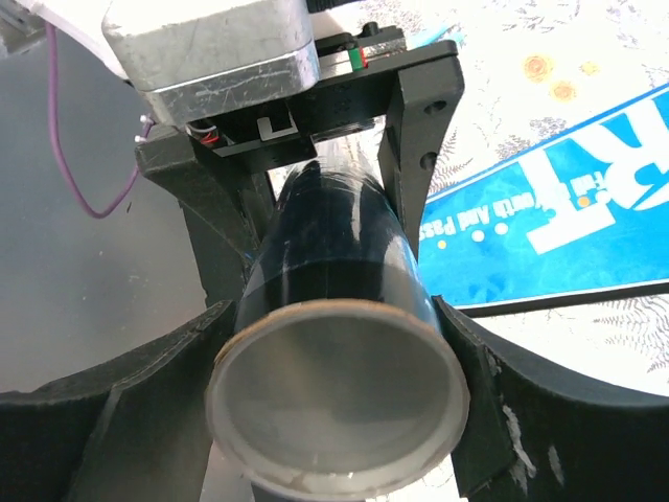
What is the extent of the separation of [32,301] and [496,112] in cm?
65.6

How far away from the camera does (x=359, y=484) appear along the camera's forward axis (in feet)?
0.37

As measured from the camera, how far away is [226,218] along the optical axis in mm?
179

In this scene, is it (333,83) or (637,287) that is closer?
(333,83)

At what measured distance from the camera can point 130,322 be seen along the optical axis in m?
0.53

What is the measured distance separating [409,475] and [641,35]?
54.4 cm

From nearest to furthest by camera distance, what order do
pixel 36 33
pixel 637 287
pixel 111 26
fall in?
pixel 111 26 < pixel 637 287 < pixel 36 33

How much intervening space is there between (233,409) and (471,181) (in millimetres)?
400

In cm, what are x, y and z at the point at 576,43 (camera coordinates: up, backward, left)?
(23.8, -45.5, -27.1)

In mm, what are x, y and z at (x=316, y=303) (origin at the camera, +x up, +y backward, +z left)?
(-11, -91, 4)

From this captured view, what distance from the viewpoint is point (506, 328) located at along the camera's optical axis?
16.87 inches

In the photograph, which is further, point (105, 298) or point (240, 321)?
point (105, 298)

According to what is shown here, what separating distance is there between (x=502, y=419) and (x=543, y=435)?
0.02 meters

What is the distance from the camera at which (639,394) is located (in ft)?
0.21

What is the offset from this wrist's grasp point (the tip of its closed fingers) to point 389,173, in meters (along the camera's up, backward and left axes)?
(0.058, -0.045, -0.027)

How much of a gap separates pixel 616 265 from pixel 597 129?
5.65 inches

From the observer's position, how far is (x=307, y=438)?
0.11 meters

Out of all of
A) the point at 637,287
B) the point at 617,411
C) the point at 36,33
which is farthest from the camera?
the point at 36,33

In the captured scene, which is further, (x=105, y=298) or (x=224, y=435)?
(x=105, y=298)

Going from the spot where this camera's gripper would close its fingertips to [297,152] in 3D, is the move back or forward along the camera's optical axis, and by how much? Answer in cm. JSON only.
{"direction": "forward", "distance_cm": 5.4}

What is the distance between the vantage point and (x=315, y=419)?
0.11 metres

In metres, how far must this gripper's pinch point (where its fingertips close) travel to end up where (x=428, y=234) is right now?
0.31

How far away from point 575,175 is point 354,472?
0.42m

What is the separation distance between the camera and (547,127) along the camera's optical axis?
449mm

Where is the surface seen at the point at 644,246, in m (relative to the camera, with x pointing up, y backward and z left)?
(0.009, -0.396, -0.302)

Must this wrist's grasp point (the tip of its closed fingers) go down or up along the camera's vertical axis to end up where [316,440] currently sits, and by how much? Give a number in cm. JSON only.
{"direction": "down", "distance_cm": 3.1}

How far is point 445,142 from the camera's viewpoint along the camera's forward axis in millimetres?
472
